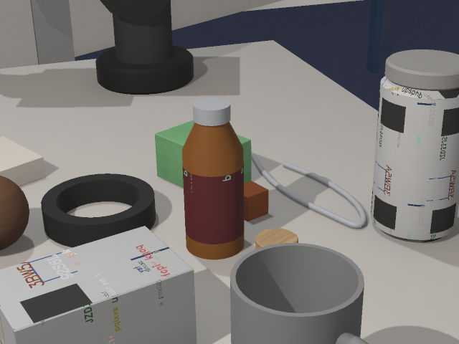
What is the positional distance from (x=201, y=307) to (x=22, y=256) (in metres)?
0.174

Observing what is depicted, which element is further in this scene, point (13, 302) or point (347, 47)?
point (347, 47)

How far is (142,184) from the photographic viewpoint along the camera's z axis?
711 mm

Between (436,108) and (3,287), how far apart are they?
35.1 centimetres

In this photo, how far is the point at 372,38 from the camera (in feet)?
12.922

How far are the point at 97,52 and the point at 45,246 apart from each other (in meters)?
3.896

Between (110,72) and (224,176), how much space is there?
0.459 m

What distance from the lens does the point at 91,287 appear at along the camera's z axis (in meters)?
0.477

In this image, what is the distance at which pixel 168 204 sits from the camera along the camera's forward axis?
28.55 inches

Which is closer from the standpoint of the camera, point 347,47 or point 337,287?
point 337,287

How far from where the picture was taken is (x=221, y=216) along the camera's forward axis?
0.617 m

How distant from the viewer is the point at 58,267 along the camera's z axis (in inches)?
19.60

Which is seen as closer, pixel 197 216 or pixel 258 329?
pixel 258 329

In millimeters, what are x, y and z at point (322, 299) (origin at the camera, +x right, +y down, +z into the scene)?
(55, 76, 447)

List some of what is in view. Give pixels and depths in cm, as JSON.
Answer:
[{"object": "jar", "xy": [417, 146], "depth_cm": 61.1}, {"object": "bottle", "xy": [213, 183], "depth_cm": 60.3}]

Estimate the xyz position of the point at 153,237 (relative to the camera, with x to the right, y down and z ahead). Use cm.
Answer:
(-5.4, 4.6, 53.2)

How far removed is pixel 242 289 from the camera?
1.410ft

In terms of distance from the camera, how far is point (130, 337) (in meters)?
0.486
